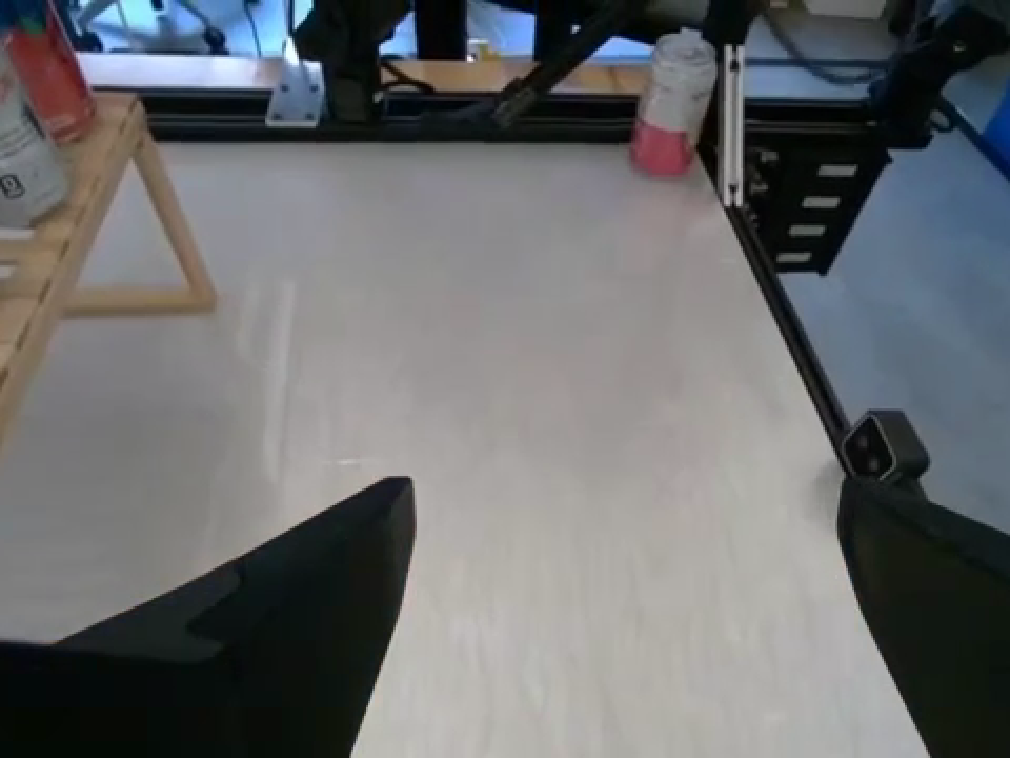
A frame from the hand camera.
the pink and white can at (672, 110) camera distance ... 64 cm
